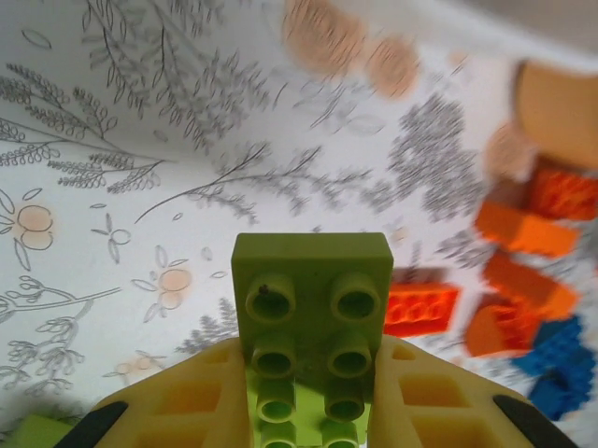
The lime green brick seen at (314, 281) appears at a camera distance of 8 cm.
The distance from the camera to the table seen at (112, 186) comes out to 14 cm.
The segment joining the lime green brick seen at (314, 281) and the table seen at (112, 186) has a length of 10 cm.
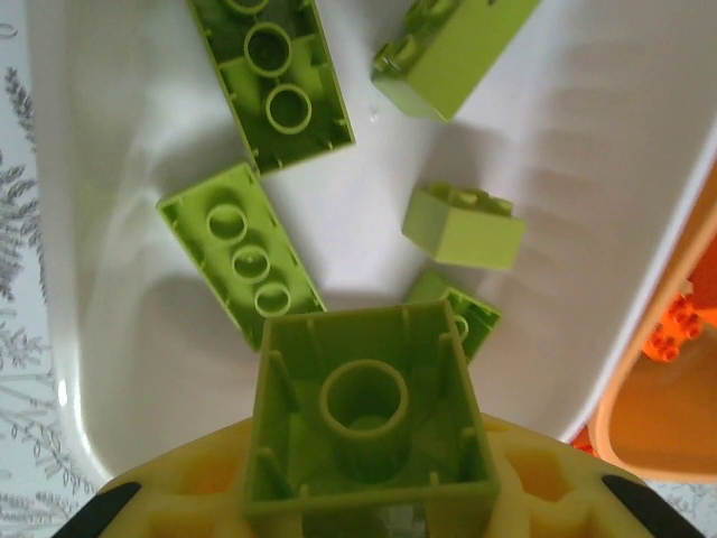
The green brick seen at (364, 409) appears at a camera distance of 8 cm.
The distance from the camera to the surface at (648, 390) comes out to 26 cm.
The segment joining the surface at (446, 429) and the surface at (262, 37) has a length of 11 cm.
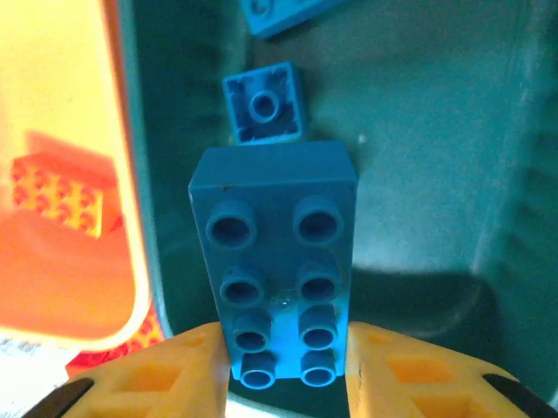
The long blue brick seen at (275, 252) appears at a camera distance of 7 cm.
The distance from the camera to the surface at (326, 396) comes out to 16 cm.
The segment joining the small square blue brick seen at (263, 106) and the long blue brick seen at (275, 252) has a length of 11 cm.
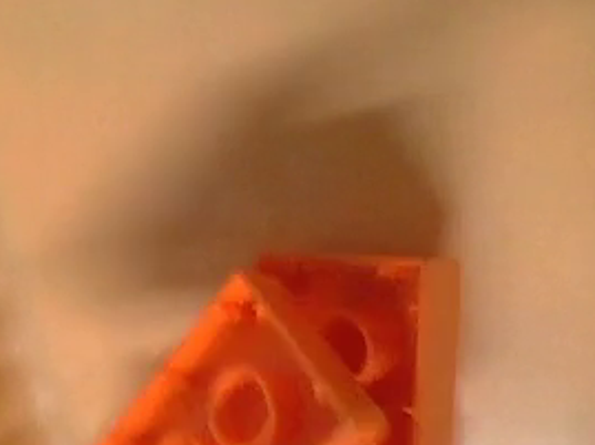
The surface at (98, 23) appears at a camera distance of 17 cm.
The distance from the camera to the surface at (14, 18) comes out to 17 cm.
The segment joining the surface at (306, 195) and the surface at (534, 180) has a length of 4 cm.
